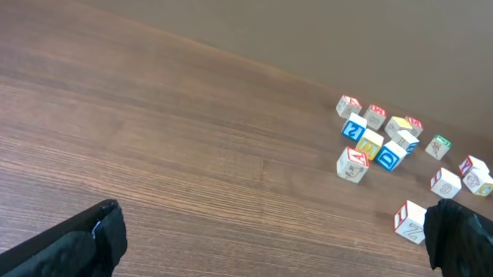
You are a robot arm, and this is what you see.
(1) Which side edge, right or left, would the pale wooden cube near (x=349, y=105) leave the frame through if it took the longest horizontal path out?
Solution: left
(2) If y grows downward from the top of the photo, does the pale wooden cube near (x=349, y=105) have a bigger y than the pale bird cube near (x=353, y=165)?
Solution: no
